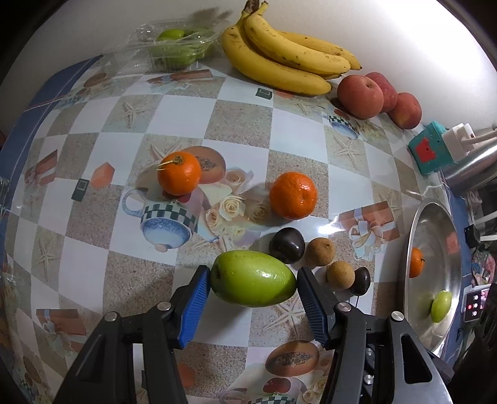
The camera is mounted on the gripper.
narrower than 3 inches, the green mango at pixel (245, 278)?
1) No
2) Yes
2) Yes
